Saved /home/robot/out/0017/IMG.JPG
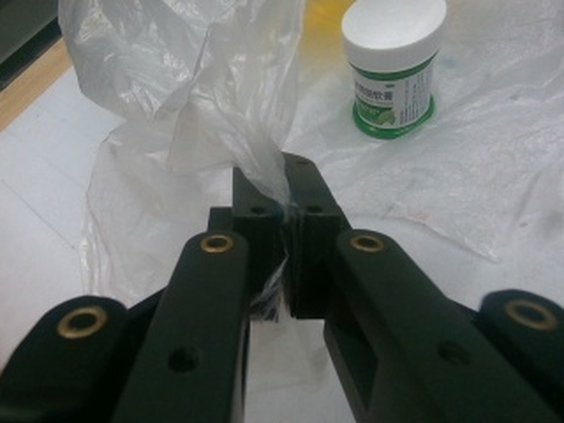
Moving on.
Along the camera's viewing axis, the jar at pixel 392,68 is 15cm out.
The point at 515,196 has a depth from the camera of 16cm.
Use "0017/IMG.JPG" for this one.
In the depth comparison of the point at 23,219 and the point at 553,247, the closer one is the point at 553,247.
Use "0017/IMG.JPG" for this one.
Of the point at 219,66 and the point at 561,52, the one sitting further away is the point at 561,52.
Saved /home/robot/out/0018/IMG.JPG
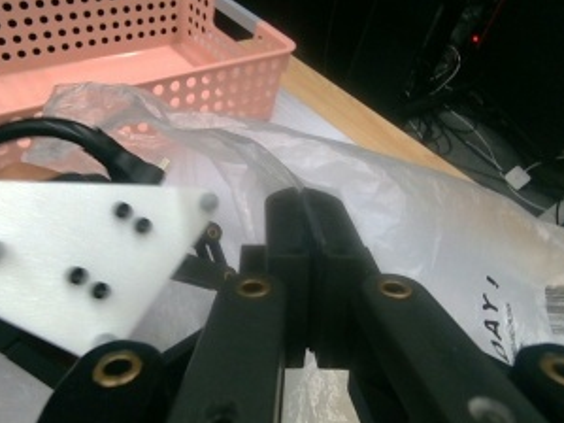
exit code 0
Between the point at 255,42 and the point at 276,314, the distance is 41cm.
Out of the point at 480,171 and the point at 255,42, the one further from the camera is the point at 480,171.
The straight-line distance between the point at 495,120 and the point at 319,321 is 198cm.
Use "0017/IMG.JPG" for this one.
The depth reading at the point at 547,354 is 6cm.
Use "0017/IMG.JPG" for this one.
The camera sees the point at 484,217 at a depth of 16cm.
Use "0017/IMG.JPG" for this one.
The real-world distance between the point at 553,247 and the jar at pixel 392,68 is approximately 9cm.
